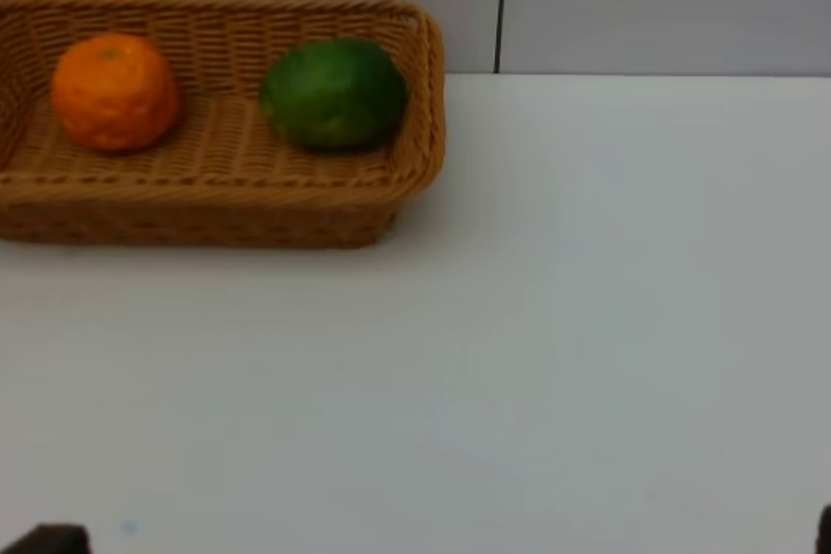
Input: With x increasing rightward, is the step dx from the orange at [115, 95] to the image centre positive?
Output: yes
Input: Suppose a camera move to centre the orange at [115, 95] is too small. Which side of centre will the orange at [115, 95] still be on, right or left?
Output: left
